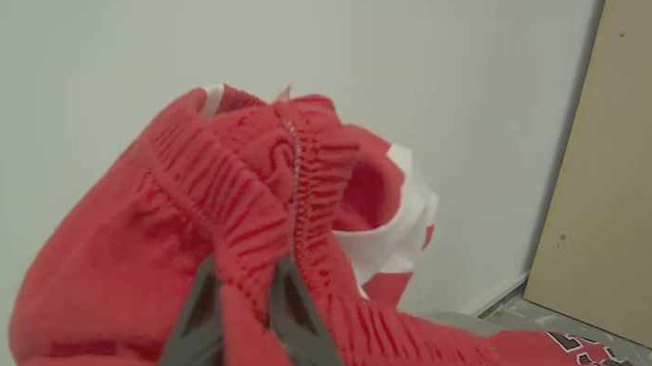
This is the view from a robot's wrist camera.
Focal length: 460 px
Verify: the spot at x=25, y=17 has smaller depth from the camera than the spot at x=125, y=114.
Yes.
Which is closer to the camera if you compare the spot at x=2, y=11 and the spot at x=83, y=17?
The spot at x=2, y=11.
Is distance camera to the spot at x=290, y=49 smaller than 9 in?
No.
